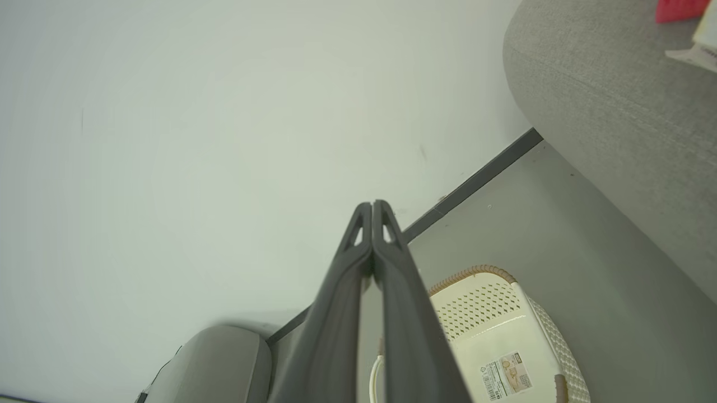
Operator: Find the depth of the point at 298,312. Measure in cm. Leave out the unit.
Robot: 74.5
